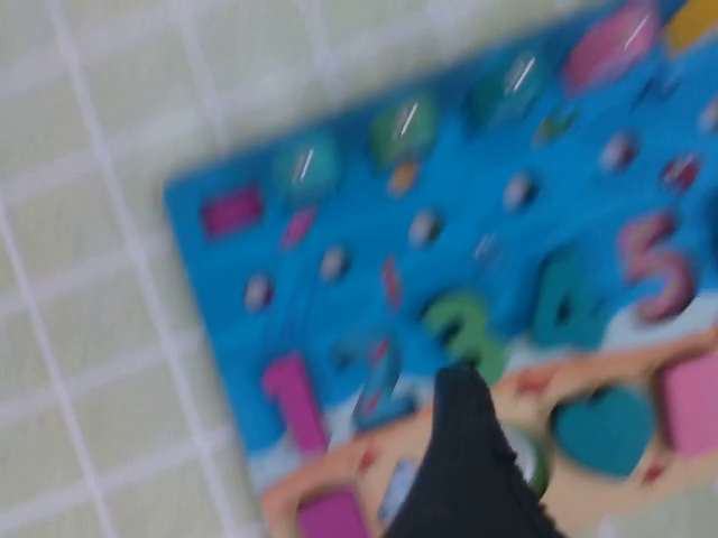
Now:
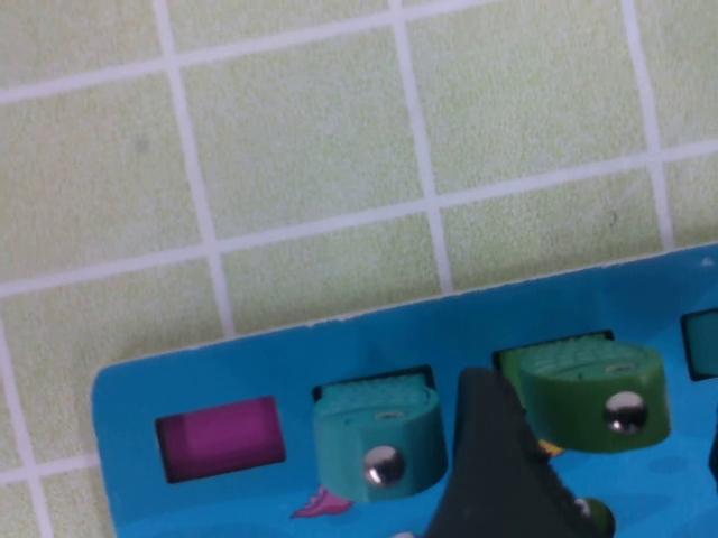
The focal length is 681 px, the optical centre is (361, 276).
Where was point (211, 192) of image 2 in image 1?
[207, 100]
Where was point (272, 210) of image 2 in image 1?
[240, 103]
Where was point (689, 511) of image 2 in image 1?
[479, 218]
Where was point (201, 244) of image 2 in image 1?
[206, 129]
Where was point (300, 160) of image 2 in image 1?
[250, 74]
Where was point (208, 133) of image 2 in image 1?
[201, 70]
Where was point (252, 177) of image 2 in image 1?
[228, 88]
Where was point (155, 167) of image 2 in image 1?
[177, 92]
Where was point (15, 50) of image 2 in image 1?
[96, 46]
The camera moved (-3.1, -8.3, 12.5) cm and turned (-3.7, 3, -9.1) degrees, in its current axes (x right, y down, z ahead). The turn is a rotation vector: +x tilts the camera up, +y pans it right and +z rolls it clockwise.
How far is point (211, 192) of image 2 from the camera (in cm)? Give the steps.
Same point in image 1: (207, 100)
Lens distortion: small
Corrected for the turn = (207, 100) rotated by (3.7, -3, 9.1) degrees = (200, 24)
Shift in y = 24 - 192 = -168 px
Pixels from centre = 24 - 276 = -252 px
Depth = (focal length * move down - pixels from centre * move ahead) / shift = (681 * (-8.3) - (-252) * 12.5) / (-168) = (-5652.3 - (-3150)) / (-168) = -2502.3 / (-168) = 14.9 cm
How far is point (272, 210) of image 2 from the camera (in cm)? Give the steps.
Same point in image 1: (240, 103)
Lens distortion: small
Corrected for the turn = (240, 103) rotated by (3.7, -3, 9.1) degrees = (234, 33)
Shift in y = 33 - 210 = -177 px
Pixels from centre = 33 - 276 = -243 px
Depth = (focal length * move down - pixels from centre * move ahead) / shift = (681 * (-8.3) - (-243) * 12.5) / (-177) = (-5652.3 - (-3037.5)) / (-177) = -2614.8 / (-177) = 14.8 cm
